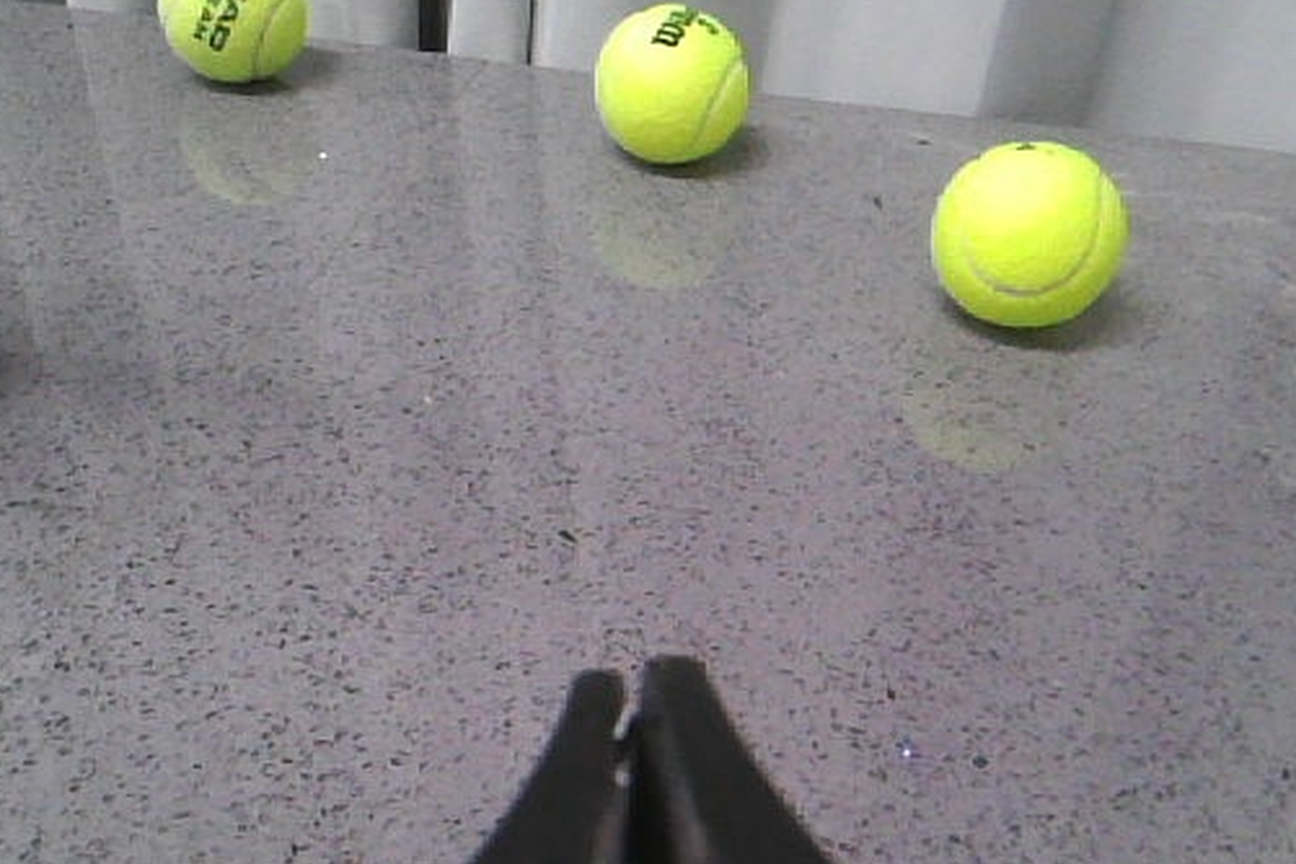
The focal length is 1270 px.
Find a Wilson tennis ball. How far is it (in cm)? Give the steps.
Position in the image: (671, 81)
Edges: (672, 3), (672, 164)
Span in pixels = 164 - 3 = 161 px
Real span ~ 6.7 cm
Depth = focal length * real span / span in pixels = 1270 * 6.7 / 161 = 52.9 cm
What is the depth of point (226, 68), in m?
0.60
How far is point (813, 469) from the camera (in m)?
0.40
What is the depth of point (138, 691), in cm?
30.8
